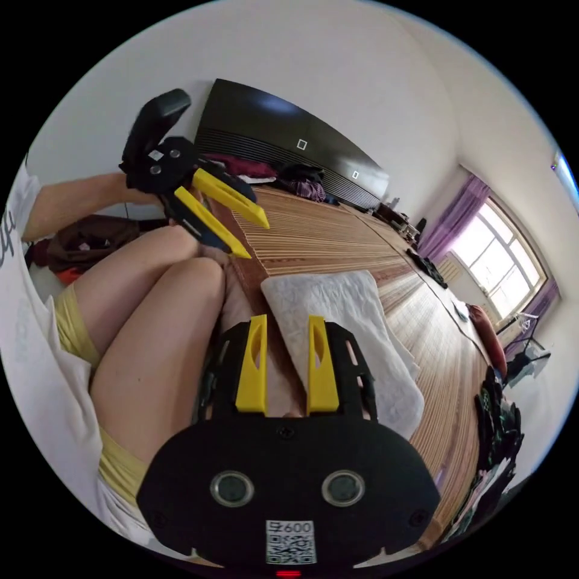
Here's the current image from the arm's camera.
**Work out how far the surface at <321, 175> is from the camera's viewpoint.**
Measured from the camera, the surface at <321, 175> is 1499 mm away.

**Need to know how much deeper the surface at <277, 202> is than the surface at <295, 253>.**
The front-to-back separation from the surface at <295, 253> back to the surface at <277, 202> is 323 mm.

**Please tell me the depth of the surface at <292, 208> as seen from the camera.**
In camera coordinates, the surface at <292, 208> has a depth of 983 mm.

